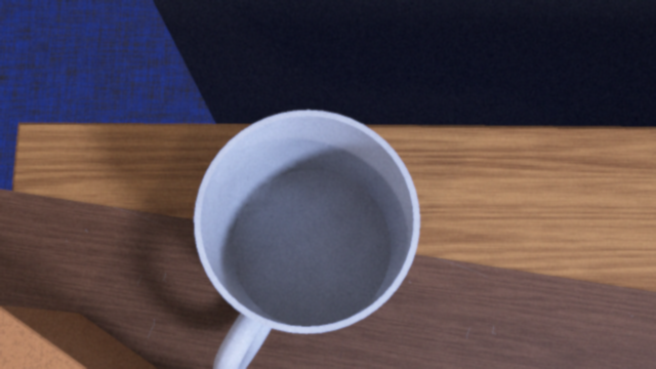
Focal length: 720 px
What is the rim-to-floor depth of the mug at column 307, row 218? 87 mm
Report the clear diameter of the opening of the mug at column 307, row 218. 82 mm
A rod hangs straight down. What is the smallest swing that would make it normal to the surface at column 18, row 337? 0 degrees
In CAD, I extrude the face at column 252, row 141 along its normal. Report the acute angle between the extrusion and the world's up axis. 90 degrees
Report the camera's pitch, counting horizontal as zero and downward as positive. 78 degrees
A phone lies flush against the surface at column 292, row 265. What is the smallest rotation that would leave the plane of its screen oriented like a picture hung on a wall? 90 degrees
